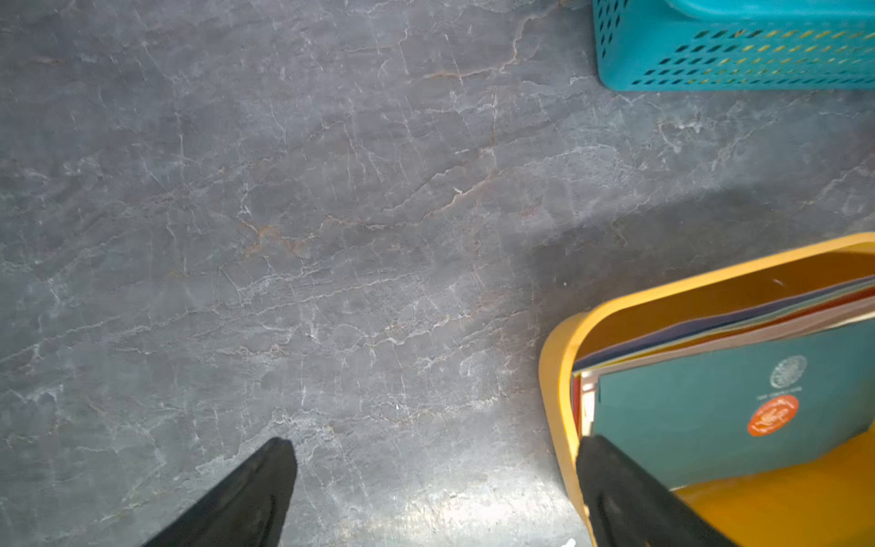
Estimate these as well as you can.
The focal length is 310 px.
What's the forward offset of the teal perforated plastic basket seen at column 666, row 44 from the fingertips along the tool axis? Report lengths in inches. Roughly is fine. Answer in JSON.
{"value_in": 6}
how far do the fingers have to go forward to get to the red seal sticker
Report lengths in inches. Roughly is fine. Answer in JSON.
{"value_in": 3}
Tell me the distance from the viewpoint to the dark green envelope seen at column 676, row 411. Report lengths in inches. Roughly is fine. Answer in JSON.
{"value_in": 7}
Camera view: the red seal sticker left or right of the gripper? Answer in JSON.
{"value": "right"}
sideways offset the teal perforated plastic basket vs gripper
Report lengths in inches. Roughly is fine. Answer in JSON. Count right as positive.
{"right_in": 6}
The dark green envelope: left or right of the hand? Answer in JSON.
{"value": "right"}
